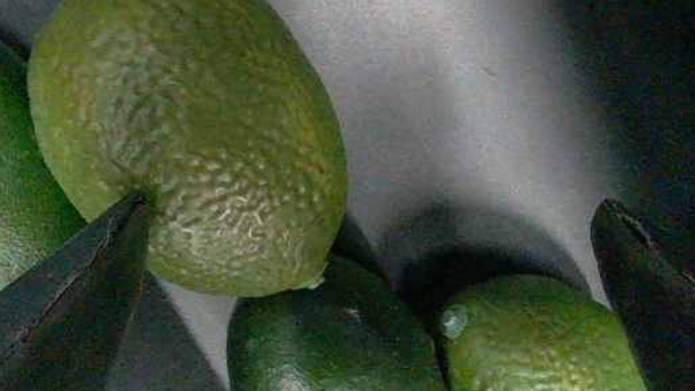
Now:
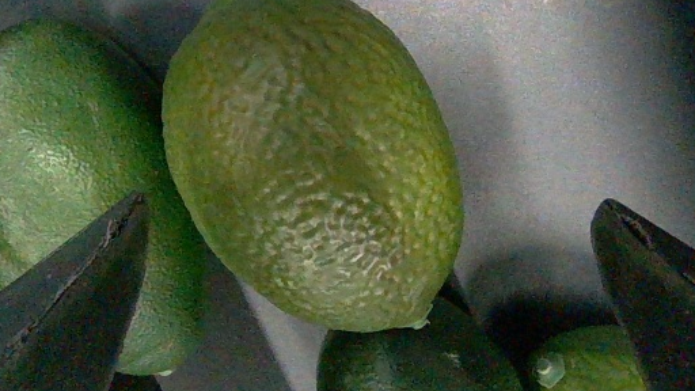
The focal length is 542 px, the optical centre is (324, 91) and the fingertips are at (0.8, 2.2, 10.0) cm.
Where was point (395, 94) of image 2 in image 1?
[251, 50]
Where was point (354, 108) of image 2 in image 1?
[206, 66]
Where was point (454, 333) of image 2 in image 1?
[354, 290]
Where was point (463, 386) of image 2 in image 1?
[364, 339]
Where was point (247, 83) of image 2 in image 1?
[97, 50]
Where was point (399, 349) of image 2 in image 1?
[300, 310]
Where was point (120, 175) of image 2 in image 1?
out of view
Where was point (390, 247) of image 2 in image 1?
[256, 202]
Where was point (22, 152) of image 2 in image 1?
out of view
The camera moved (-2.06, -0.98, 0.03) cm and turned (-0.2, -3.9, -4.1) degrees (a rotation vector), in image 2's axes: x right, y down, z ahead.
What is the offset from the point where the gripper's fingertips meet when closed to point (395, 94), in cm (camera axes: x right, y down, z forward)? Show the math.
Same point in image 1: (251, 50)
Lens distortion: small
Corrected for the turn = (251, 50) rotated by (0.2, 3.9, 4.1) degrees = (291, 45)
Shift in x = 291 − 395 = -104 px
Pixels from centre = 291 − 324 = -33 px
Depth = (focal length × move right − pixels from centre × move ahead) ÷ shift = (542 × (-2.06) − (-33) × 0.03) ÷ (-104) = (-1116.52 − (-0.99)) ÷ (-104) = -1115.53 ÷ (-104) = 10.7 cm
Right of the camera = (x − centre x) × depth ÷ focal length = (395 − 324) × 10.7 ÷ 542 = 1.4 cm
Down from the camera = (y − centre y) × depth ÷ focal length = (94 − 91) × 10.7 ÷ 542 = 0.1 cm
Offset = (right, down, depth) − fingertips = (1.4, 0.1, 10.7) − (0.8, 2.2, 10.0) = (0.6, -2.1, 0.7) cm
Would closing now pinch that exact spot? no
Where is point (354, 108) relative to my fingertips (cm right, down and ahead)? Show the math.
Same point in image 1: (206, 66)
Lens distortion: small
Corrected for the turn = (206, 66) rotated by (0.2, 3.9, 4.1) degrees = (246, 57)
Shift in x = 246 − 354 = -108 px
Pixels from centre = 246 − 324 = -78 px
Depth = (focal length × move right − pixels from centre × move ahead) ÷ shift = (542 × (-2.06) − (-78) × 0.03) ÷ (-108) = (-1116.52 − (-2.34)) ÷ (-108) = -1114.18 ÷ (-108) = 10.3 cm
Right of the camera = (x − centre x) × depth ÷ focal length = (354 − 324) × 10.3 ÷ 542 = 0.6 cm
Down from the camera = (y − centre y) × depth ÷ focal length = (108 − 91) × 10.3 ÷ 542 = 0.3 cm
Offset = (right, down, depth) − fingertips = (0.6, 0.3, 10.3) − (0.8, 2.2, 10.0) = (-0.2, -1.9, 0.3) cm
Would closing now pinch that exact spot? maybe
